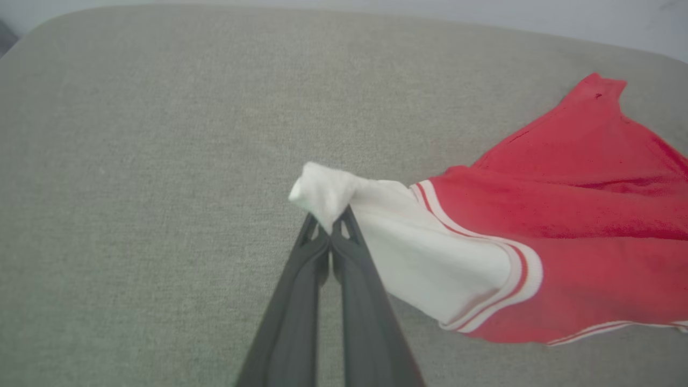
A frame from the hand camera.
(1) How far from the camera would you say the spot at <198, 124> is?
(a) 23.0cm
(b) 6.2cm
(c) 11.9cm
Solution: a
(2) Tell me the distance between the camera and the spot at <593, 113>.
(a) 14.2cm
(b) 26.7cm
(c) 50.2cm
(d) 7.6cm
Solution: b
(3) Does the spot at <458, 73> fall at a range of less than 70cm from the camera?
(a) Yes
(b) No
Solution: a
